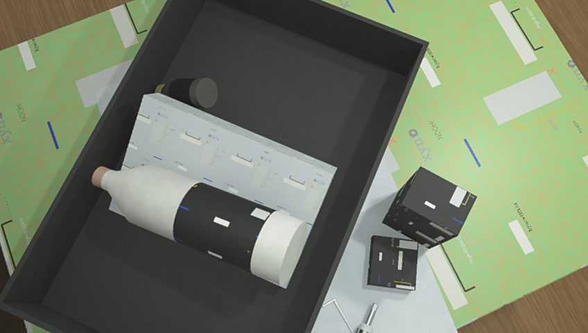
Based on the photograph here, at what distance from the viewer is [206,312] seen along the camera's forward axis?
0.830 meters

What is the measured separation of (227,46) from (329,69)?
7.21 inches

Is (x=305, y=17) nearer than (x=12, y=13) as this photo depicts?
Yes

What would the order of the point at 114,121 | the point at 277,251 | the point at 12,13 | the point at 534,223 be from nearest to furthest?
1. the point at 277,251
2. the point at 114,121
3. the point at 534,223
4. the point at 12,13

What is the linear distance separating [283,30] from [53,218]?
0.491m

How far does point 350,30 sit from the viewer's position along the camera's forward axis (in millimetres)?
872

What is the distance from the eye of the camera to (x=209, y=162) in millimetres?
781

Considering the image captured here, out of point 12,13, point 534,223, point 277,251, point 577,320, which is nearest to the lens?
point 277,251

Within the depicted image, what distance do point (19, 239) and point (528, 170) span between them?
83.8 centimetres

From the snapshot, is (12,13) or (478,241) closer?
(478,241)

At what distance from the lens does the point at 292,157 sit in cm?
75.9

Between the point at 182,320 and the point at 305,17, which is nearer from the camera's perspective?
the point at 182,320

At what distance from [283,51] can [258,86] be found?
0.079m

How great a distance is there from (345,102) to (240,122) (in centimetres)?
18.3

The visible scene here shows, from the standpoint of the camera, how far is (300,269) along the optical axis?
2.783 ft

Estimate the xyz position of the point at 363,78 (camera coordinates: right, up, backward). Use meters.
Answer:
(0.121, 0.152, -0.935)

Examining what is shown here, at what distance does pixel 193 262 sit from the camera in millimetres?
850

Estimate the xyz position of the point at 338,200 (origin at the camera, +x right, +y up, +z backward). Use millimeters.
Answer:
(72, -56, -878)

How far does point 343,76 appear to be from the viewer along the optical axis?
93.6 centimetres

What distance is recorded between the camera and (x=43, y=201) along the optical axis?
2.877 feet

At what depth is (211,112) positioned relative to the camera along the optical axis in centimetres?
91.6

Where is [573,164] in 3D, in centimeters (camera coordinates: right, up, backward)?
(46.7, 0.3, -90.2)

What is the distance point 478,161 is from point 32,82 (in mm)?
775
